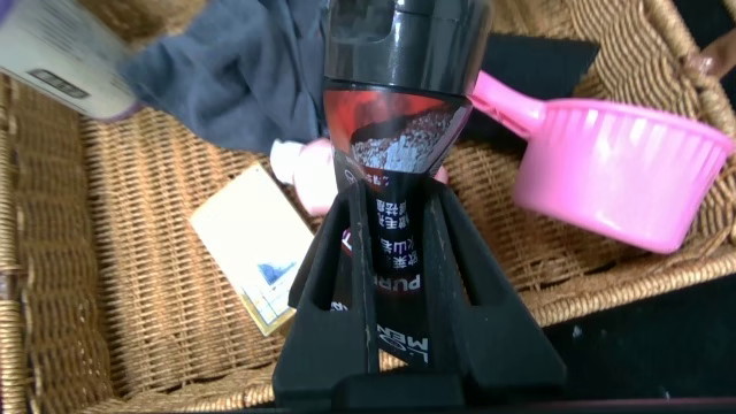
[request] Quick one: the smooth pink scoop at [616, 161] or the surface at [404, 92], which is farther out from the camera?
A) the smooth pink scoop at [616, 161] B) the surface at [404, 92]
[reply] A) the smooth pink scoop at [616, 161]
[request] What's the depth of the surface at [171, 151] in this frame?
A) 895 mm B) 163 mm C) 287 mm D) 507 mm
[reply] C) 287 mm
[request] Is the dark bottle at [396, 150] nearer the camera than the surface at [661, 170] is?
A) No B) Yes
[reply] B) Yes
